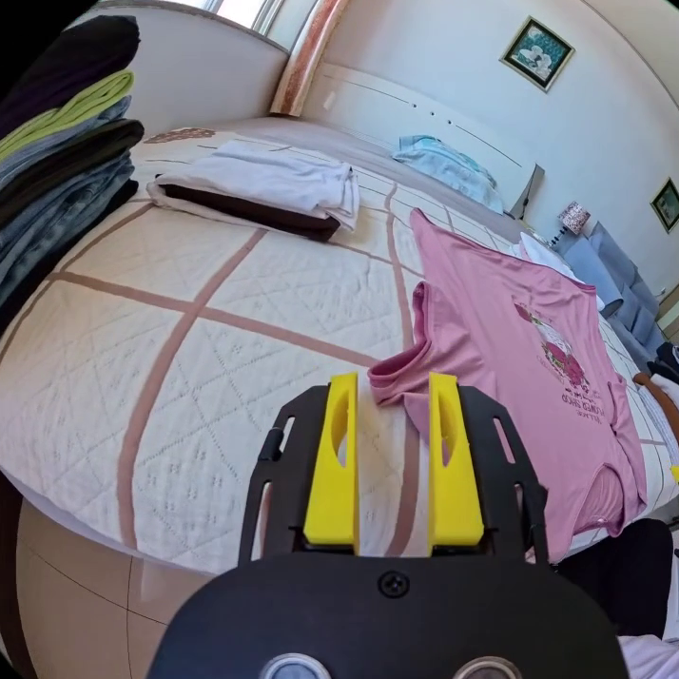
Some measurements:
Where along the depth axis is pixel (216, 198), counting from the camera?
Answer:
Depth: 31.5 cm.
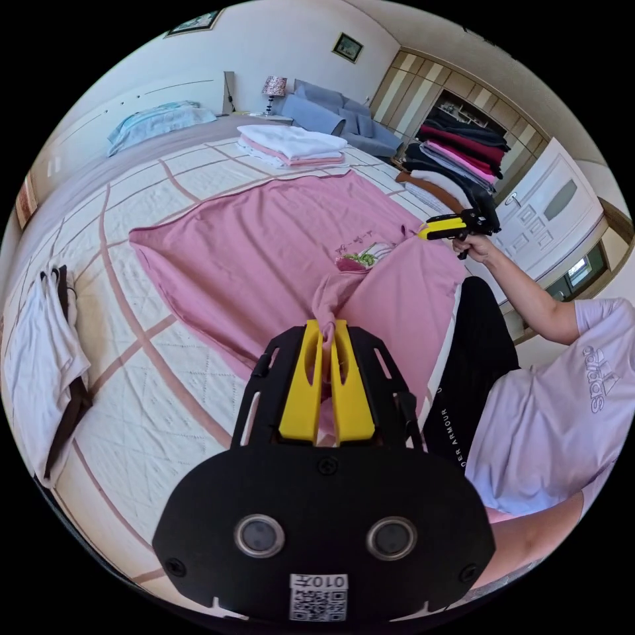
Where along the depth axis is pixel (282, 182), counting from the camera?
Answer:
Depth: 32.9 cm.
